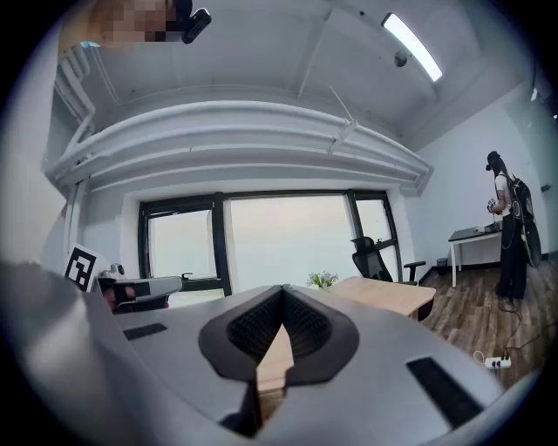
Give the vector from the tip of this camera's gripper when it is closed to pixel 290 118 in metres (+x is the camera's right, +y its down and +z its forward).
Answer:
(0.068, -0.771, 0.672)

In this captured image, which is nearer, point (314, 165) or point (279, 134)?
point (279, 134)

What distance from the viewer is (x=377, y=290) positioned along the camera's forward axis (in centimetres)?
74.9

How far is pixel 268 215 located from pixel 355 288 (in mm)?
1084

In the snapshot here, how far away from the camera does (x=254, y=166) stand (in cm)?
115.0

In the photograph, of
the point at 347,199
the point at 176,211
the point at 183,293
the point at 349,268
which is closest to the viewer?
the point at 183,293

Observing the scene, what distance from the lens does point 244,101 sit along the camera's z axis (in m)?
0.634

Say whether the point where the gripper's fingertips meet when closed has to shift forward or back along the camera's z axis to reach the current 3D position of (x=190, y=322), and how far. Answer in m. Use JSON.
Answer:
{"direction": "back", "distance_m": 0.062}

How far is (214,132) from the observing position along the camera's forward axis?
2.562ft

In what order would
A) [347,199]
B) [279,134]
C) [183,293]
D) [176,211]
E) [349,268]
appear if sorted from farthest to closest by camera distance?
[347,199], [349,268], [176,211], [183,293], [279,134]

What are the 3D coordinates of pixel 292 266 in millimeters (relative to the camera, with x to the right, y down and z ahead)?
(115, 483, 1400)

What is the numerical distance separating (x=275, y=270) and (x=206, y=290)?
0.716 m

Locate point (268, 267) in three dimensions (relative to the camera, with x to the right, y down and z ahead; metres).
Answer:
(-0.136, 0.481, 1.335)

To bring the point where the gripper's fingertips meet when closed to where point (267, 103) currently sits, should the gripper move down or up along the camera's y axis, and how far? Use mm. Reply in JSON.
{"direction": "up", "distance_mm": 823}

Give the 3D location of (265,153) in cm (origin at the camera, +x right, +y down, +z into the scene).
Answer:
(-15.6, -64.7, 115.9)

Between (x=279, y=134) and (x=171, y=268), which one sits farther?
(x=171, y=268)

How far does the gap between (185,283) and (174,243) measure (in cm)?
41.6

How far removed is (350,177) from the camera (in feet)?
4.757

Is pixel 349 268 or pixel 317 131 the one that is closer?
pixel 317 131

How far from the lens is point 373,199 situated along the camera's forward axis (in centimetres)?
192.6

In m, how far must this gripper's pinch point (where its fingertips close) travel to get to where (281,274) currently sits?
1.344

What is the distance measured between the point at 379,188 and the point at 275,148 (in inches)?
72.16

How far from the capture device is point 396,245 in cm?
188.8

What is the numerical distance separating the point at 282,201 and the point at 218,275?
1041mm

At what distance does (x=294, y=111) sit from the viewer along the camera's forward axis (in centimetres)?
73.6

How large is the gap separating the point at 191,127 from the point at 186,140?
0.106 meters

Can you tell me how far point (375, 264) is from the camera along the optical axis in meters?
1.224
